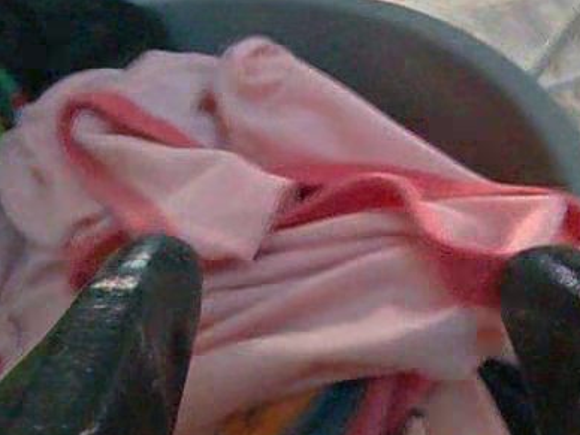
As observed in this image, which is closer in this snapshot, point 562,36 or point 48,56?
point 48,56

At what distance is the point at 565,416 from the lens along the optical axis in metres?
0.08

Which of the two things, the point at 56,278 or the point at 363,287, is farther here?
the point at 56,278

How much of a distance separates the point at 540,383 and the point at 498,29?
1.25m

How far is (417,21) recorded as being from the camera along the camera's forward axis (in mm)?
251

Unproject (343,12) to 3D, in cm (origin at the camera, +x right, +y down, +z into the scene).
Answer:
(2.3, -8.9, 26.6)

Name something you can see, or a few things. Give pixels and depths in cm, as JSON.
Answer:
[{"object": "pink garment", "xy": [326, 265], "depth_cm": 14.6}]

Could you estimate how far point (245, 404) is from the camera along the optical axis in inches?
5.29

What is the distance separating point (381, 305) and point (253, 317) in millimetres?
32

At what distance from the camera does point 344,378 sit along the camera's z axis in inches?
5.00

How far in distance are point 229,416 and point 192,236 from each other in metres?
0.05

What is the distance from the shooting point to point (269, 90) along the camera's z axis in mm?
203

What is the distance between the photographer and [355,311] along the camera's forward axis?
0.13m

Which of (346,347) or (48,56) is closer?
(346,347)

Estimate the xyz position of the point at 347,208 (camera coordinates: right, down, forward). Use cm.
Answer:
(1.5, -0.2, 15.8)

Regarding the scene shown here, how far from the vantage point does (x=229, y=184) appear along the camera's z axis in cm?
17.1

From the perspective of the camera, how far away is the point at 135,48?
28.4cm

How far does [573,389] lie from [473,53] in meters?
0.18
